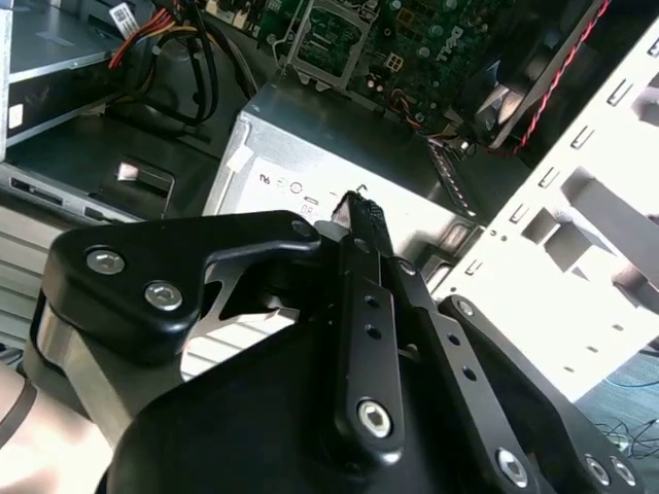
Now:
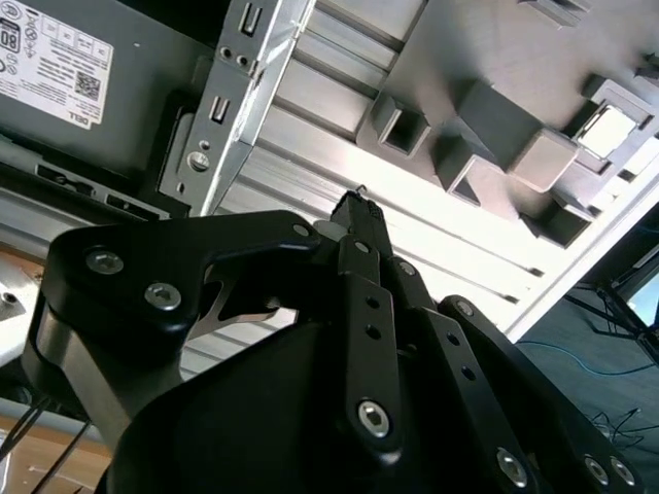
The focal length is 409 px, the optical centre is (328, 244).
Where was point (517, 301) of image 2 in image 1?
[598, 351]
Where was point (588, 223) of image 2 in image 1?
out of view
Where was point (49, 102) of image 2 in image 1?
hidden
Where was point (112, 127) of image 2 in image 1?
hidden
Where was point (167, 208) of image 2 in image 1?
hidden
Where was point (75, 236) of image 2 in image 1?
on the gripper
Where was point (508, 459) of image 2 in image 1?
on the gripper
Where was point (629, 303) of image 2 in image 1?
hidden
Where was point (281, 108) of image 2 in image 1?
hidden
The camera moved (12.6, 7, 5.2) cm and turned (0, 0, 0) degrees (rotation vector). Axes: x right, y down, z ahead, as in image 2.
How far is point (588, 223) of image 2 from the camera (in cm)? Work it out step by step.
Same point in image 1: out of view, so can't triangulate
Depth by eye: about 33.7 cm
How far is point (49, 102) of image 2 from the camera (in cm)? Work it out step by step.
Same point in image 1: hidden, so can't triangulate
Depth by eye: about 18.7 cm
